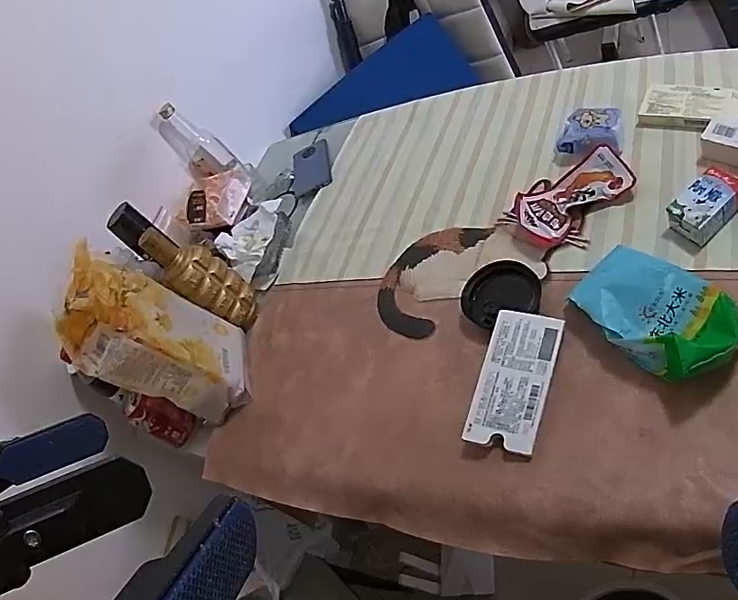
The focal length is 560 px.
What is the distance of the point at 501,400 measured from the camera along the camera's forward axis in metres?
0.527

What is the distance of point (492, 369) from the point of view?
54.6 cm

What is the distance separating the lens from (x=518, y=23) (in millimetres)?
1764

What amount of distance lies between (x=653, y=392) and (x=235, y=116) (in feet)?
3.290

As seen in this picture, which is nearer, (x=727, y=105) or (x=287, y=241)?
(x=727, y=105)

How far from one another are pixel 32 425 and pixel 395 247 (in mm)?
650

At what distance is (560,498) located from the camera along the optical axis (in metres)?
0.461

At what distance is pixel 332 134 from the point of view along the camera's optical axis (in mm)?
1062

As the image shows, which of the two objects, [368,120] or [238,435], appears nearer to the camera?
[238,435]

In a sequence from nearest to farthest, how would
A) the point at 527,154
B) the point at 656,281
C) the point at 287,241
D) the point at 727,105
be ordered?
1. the point at 656,281
2. the point at 727,105
3. the point at 527,154
4. the point at 287,241

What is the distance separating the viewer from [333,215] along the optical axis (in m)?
0.900

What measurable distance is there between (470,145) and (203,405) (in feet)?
1.779

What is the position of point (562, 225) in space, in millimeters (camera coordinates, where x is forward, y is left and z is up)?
(622, -224, 90)

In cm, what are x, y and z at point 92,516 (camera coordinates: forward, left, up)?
(12.5, 7.5, -5.3)

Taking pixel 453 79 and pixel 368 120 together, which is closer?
pixel 368 120

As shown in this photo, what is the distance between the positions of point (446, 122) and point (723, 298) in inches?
22.96

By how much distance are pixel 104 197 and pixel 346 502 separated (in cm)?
68.0

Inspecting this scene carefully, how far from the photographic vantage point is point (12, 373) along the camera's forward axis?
759 mm

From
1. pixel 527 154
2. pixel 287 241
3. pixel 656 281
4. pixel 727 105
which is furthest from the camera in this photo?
pixel 287 241

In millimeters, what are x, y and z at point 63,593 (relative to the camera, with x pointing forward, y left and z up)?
(746, 546, -465)

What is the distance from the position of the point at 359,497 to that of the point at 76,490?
0.505m

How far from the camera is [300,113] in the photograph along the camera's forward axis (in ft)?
4.243

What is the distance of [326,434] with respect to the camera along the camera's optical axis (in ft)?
2.167
